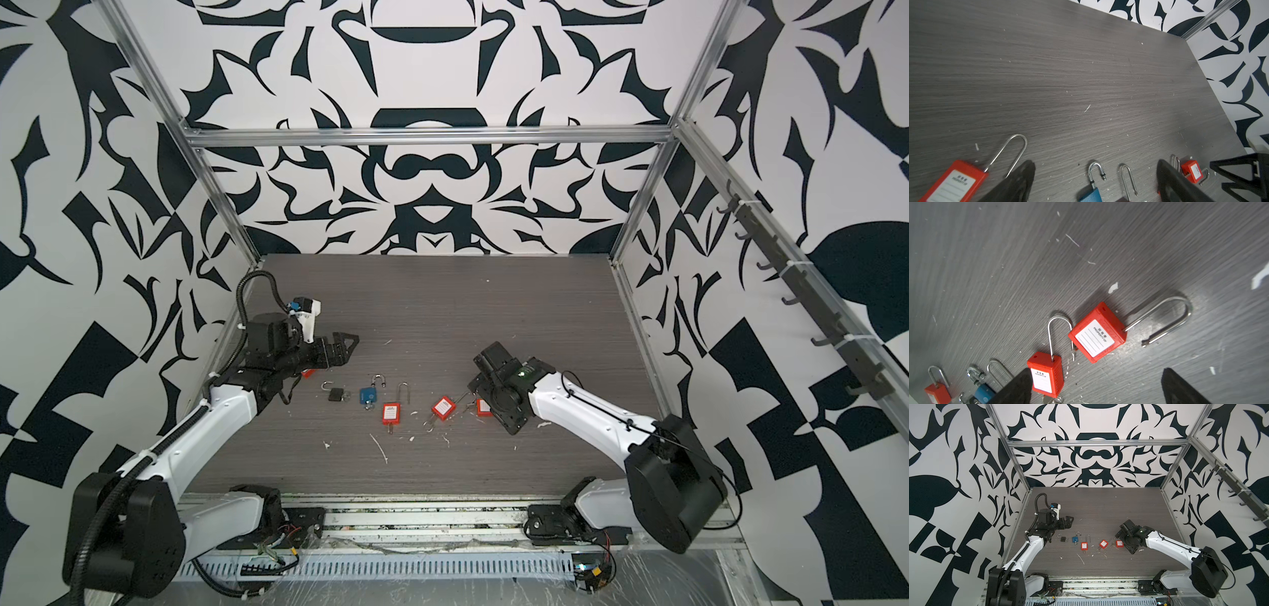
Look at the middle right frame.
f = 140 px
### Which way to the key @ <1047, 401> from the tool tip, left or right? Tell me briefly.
Looks like left.

